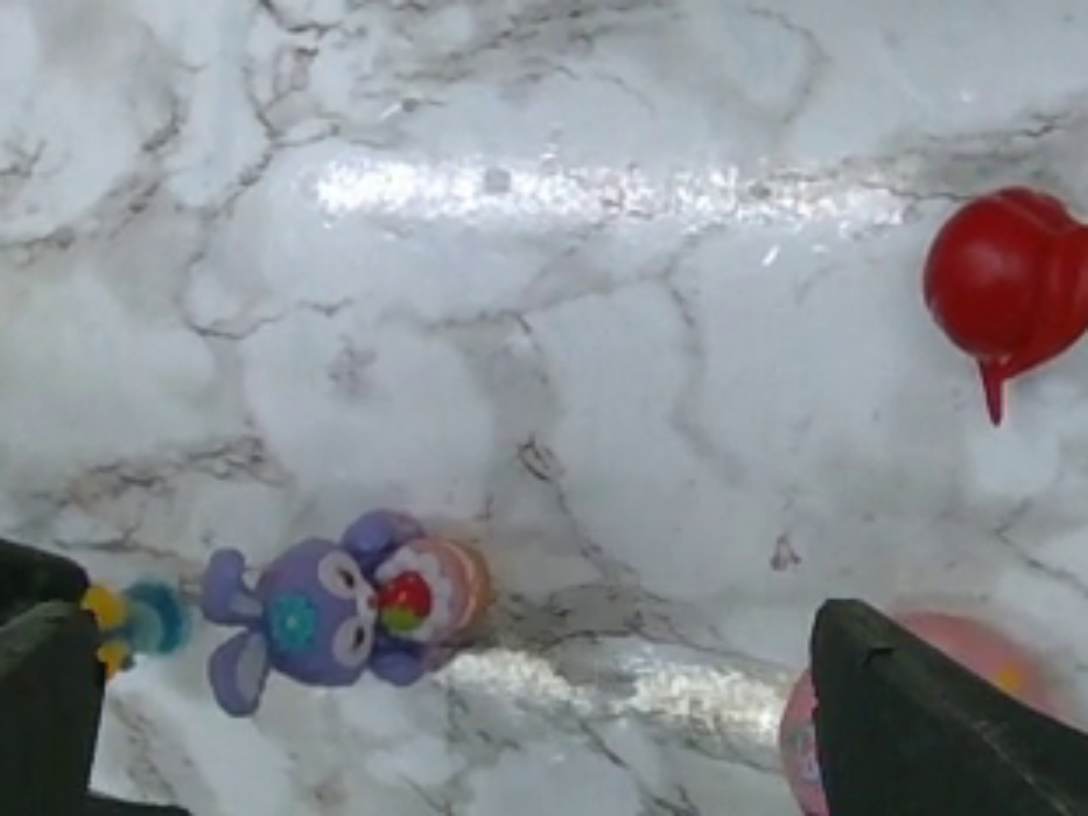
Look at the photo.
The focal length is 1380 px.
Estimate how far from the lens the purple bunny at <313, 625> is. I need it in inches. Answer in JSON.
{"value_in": 13.0}
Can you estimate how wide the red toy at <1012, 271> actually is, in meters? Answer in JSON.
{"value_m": 0.033}
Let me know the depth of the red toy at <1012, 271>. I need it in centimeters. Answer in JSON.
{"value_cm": 26.3}
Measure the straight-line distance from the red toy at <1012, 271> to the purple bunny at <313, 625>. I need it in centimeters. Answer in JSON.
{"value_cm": 17.6}
